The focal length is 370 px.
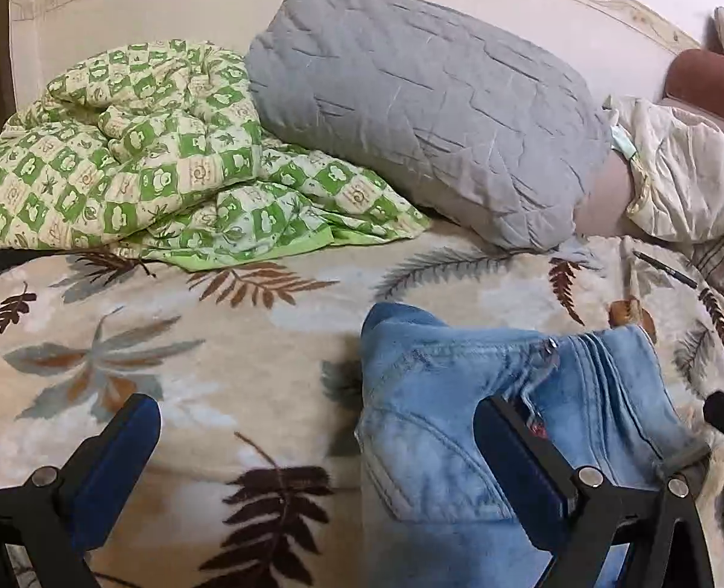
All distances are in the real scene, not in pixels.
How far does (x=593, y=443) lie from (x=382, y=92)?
1.460 ft

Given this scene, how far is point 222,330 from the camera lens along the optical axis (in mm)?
296

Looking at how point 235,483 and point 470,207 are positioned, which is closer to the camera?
point 235,483

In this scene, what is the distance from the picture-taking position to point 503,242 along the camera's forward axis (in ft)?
1.47

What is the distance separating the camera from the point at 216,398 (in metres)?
0.24

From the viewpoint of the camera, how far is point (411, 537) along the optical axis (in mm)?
131

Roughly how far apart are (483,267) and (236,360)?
0.31m

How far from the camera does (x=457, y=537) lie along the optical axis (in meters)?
0.13

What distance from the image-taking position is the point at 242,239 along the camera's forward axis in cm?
38.7

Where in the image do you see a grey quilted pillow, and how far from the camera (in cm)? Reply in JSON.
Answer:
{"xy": [425, 112], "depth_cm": 42.7}

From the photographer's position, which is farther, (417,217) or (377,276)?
(417,217)

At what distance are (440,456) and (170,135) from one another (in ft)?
1.34

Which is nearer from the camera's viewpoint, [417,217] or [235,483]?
[235,483]

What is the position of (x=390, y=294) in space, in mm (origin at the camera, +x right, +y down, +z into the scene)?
(28, 1, 375)

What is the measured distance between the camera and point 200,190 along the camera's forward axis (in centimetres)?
36.6

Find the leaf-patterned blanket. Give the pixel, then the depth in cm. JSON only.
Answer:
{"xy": [208, 359], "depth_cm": 26.7}

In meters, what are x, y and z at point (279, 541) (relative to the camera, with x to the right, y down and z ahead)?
(-0.041, 0.137, 0.167)

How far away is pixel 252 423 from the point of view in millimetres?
229

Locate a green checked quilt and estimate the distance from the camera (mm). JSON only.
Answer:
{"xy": [134, 159], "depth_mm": 358}

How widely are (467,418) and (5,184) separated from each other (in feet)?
1.80
